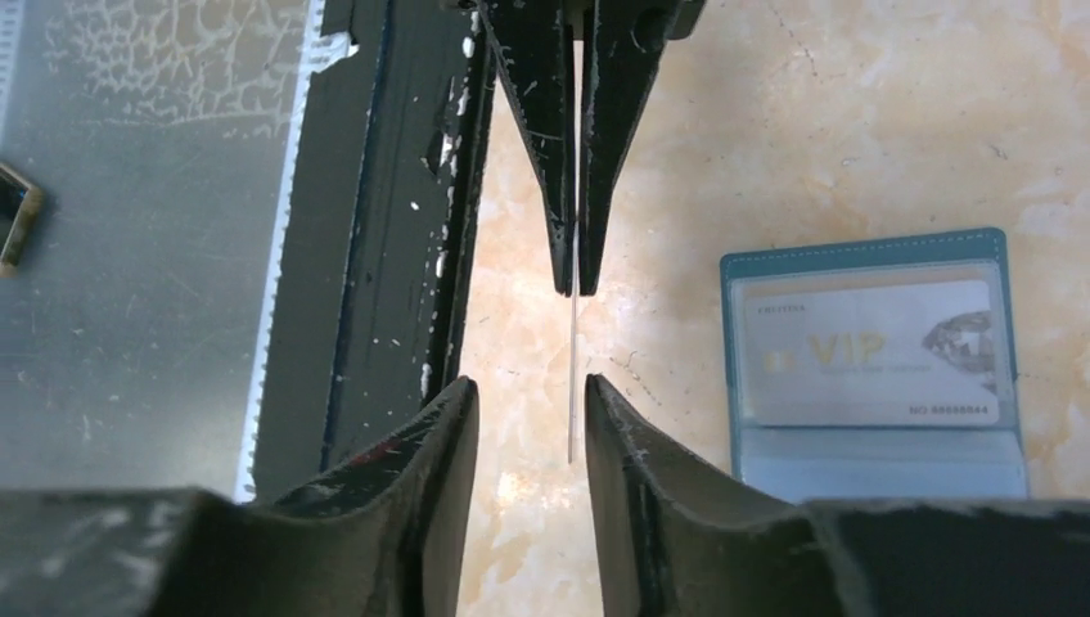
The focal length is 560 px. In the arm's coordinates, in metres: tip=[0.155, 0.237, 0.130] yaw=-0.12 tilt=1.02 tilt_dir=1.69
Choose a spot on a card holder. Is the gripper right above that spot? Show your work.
Card holder: pixel (868, 330)
Spot straight below the gripper: (628, 381)
Gap right in the image: about 0.100 m
Gap up in the image: about 0.021 m
Image right, in the arm's axes = (cos(yaw), sin(yaw)) = (cos(-0.12), sin(-0.12)) = (0.993, -0.120)
Image up, in the arm's axes = (-sin(yaw), cos(yaw)) = (0.120, 0.993)
Move = gap right * image right + gap up * image up = 0.100 * (0.993, -0.120) + 0.021 * (0.120, 0.993) = (0.102, 0.009) m
Target = tip + move = (0.155, 0.237) + (0.102, 0.009) = (0.257, 0.246) m
Length of the move = sqrt(0.102^2 + 0.009^2) = 0.102 m
Lined up (within 0.02 m)? 0.102 >= 0.02, so no
